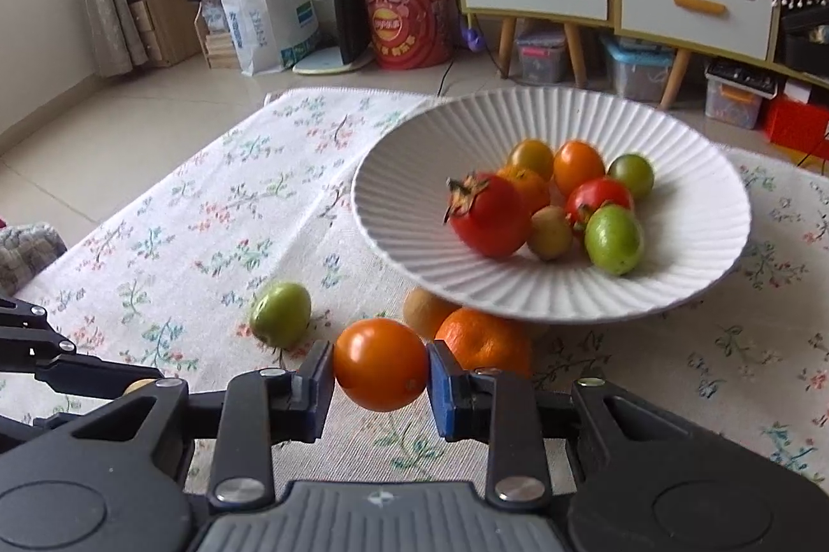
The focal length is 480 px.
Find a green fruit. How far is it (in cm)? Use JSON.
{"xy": [281, 313], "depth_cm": 21.5}
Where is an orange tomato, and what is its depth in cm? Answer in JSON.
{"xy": [381, 361], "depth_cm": 13.0}
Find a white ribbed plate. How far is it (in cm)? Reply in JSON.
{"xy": [696, 215], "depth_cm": 19.8}
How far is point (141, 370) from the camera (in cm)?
18.0
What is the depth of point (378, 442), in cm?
17.8
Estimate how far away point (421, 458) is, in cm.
16.9
